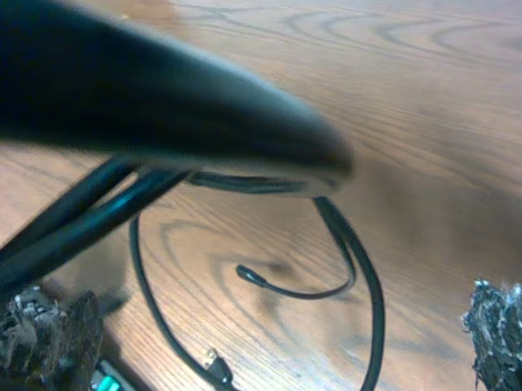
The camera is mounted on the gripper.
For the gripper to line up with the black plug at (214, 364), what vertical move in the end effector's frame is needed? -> Down 27.3 cm
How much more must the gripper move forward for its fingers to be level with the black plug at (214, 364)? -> 22.3 cm
